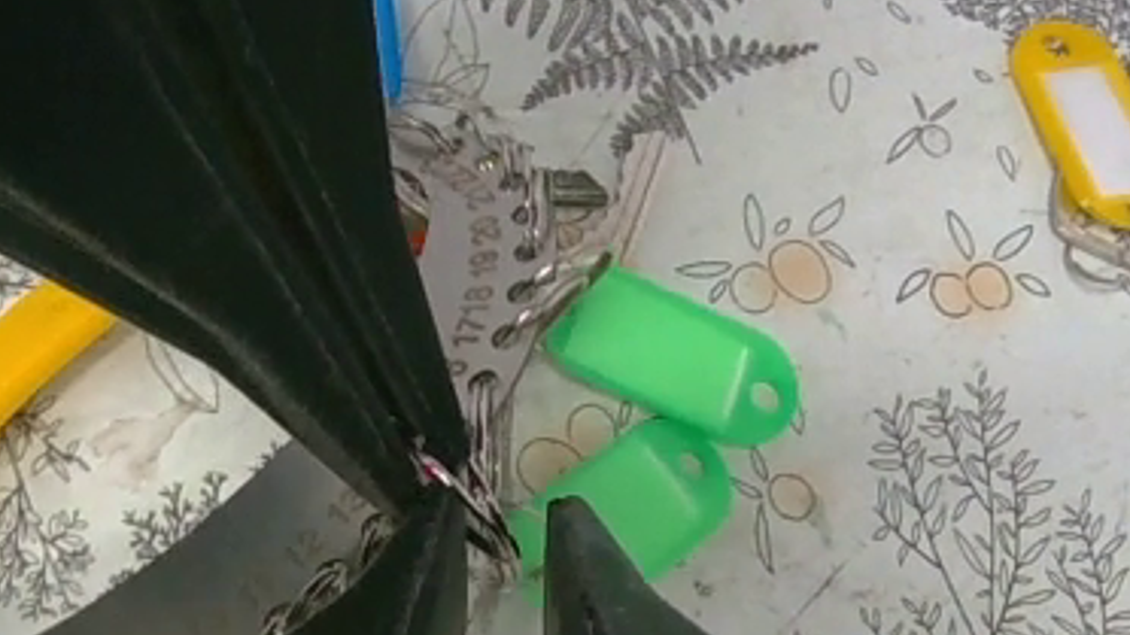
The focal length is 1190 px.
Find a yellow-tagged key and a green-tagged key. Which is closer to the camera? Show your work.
Yellow-tagged key: at (1116, 165), depth ~ 22.8 cm
Green-tagged key: at (636, 341), depth ~ 20.4 cm
Compare the depths: 20.4 < 22.8
Closer to the camera: green-tagged key
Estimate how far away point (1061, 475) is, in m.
0.212
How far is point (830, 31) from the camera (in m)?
0.237
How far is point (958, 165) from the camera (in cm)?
23.0
